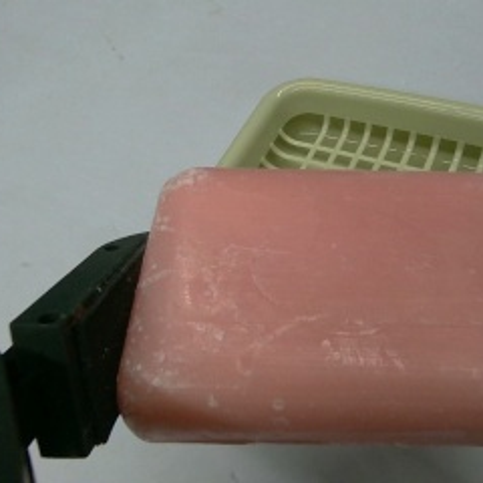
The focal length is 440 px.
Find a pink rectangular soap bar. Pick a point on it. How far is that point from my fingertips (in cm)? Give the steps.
Where the fingertips would meet: at (333, 266), depth ≈ 11.2 cm
Pink rectangular soap bar: at (349, 316), depth ≈ 6.8 cm
Ahead = object depth - fingertip depth = 6.8 - 11.2 = -4.4 cm
Right of the fingertips ≈ -0.1 cm
Down from the fingertips ≈ 0.5 cm
Total distance = √(ahead² + right² + down²) = √((-4.4)² + (-0.1)² + 0.5²) = 4.4 cm
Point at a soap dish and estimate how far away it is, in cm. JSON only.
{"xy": [325, 125], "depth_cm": 19.7}
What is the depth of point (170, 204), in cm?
8.3
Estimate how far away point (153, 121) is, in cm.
24.7
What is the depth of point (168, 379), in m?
0.06
